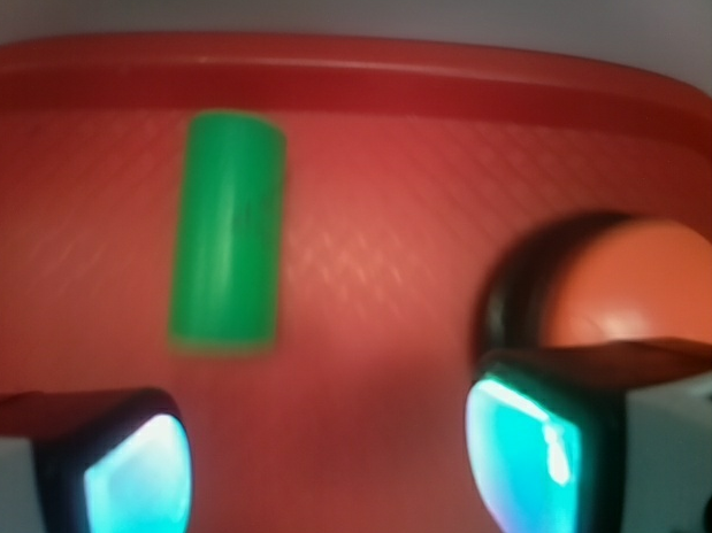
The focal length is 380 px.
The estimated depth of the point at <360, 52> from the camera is 13.2 cm.
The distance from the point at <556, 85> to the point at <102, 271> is 18.4 cm.
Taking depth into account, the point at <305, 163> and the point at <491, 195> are 7.3 cm apart.
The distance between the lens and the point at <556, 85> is 14.0 cm.
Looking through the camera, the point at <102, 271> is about 13.5 cm away.
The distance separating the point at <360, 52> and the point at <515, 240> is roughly 9.0 cm.
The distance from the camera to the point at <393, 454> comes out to 13.5 cm.
